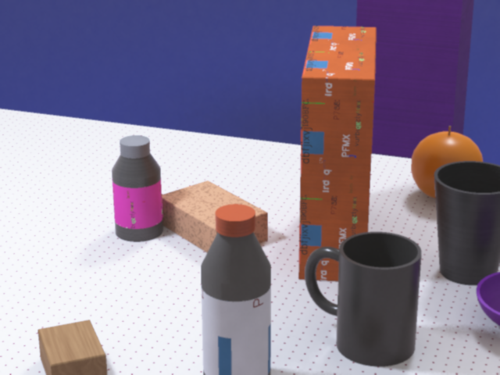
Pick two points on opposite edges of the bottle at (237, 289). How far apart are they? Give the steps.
Actual size ≈ 5.3 cm
Edges: (201, 289), (270, 289)
Size in the image = 270 − 201 = 69 px
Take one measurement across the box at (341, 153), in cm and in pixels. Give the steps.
Actual size ≈ 6.3 cm
Edges: (301, 152), (371, 154)
Size in the image = √((371 − 301)² + (154 − 152)²) = 70 px
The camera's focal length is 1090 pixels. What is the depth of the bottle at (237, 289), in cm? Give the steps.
Depth = focal length × actual size ÷ size in the image = 1090 × 5.3 ÷ 69 = 83.7 cm
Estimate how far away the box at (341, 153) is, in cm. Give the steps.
Depth = focal length × actual size ÷ size in the image = 1090 × 6.3 ÷ 70 = 98.1 cm
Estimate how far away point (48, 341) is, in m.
0.877
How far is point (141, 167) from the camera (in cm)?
107.6
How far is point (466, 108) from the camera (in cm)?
329.0
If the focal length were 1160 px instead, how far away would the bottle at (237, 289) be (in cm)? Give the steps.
Depth = focal length × actual size ÷ size in the image = 1160 × 5.3 ÷ 69 = 89.1 cm
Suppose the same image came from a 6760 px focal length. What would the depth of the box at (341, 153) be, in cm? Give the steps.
Depth = focal length × actual size ÷ size in the image = 6760 × 6.3 ÷ 70 = 608.4 cm
